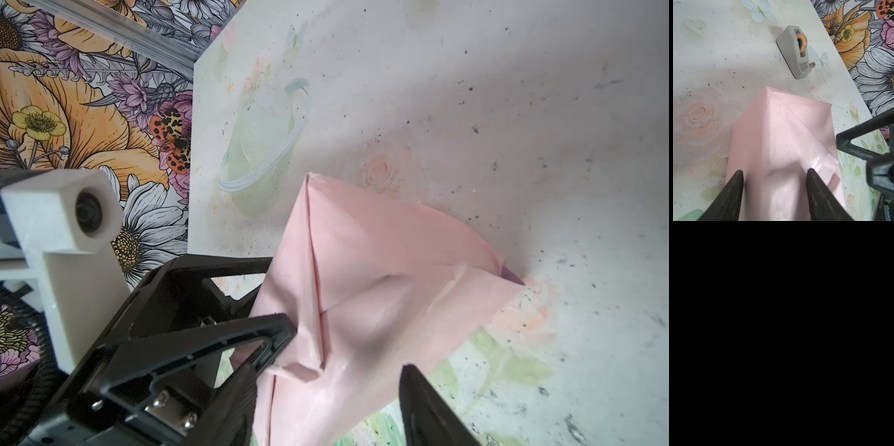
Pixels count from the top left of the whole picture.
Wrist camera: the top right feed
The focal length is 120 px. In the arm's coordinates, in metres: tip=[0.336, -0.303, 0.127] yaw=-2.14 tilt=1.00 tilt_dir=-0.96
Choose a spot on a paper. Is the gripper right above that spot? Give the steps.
Paper: pixel (779, 137)
Where the gripper would land: (774, 178)
Error right in the picture ≈ -0.004 m
Error up in the picture ≈ 0.026 m
Picture right, in the arm's axes = (cos(yaw), sin(yaw)) = (cos(-2.14), sin(-2.14)) = (-0.539, -0.842)
Picture up, in the arm's axes = (-sin(yaw), cos(yaw)) = (0.842, -0.539)
Move = error right × picture right + error up × picture up = -0.004 × (-0.539, -0.842) + 0.026 × (0.842, -0.539) = (0.024, -0.011) m
Target = tip + move = (0.336, -0.303) + (0.024, -0.011) = (0.360, -0.314) m
Length of the move = √(0.024² + (-0.011)²) = 0.026 m
Lined up (within 0.02 m)? 0.026 ≥ 0.02, so no
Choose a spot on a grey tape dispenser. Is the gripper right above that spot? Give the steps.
Grey tape dispenser: pixel (794, 53)
Where the gripper would land: (774, 178)
Error right in the picture ≈ 0.105 m
Error up in the picture ≈ 0.244 m
Picture right, in the arm's axes = (cos(yaw), sin(yaw)) = (cos(-2.14), sin(-2.14)) = (-0.539, -0.842)
Picture up, in the arm's axes = (-sin(yaw), cos(yaw)) = (0.842, -0.539)
Move = error right × picture right + error up × picture up = 0.105 × (-0.539, -0.842) + 0.244 × (0.842, -0.539) = (0.149, -0.220) m
Target = tip + move = (0.336, -0.303) + (0.149, -0.220) = (0.485, -0.523) m
Length of the move = √(0.149² + (-0.220)²) = 0.266 m
Lined up (within 0.02 m)? 0.266 ≥ 0.02, so no
